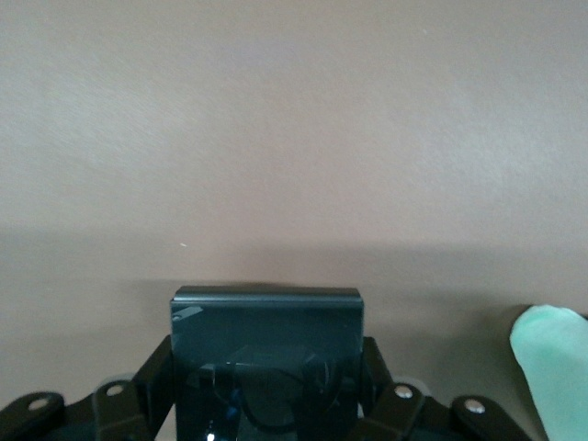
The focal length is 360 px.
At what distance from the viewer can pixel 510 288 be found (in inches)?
7.89

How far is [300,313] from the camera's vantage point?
0.429 ft

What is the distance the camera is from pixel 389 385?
4.47 inches

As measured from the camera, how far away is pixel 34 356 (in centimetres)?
17.9

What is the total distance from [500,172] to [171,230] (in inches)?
7.08

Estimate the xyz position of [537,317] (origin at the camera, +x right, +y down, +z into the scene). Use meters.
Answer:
(0.130, 0.052, 0.190)

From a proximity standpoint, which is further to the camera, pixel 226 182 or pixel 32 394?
pixel 226 182

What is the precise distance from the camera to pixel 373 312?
0.194 m

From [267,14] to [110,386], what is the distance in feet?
0.579

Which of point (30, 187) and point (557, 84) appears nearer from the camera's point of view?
point (30, 187)

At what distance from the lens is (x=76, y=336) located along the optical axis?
180 mm

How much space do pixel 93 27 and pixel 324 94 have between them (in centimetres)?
11.8

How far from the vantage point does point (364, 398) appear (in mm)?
132

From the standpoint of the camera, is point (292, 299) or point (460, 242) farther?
point (460, 242)

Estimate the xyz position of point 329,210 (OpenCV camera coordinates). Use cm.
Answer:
(1.7, -0.6, 18.8)

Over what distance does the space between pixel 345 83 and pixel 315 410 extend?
0.153m

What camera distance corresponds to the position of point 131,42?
0.173 m

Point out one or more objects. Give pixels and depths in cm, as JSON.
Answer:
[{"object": "black phone", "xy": [266, 322], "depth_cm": 13.1}]
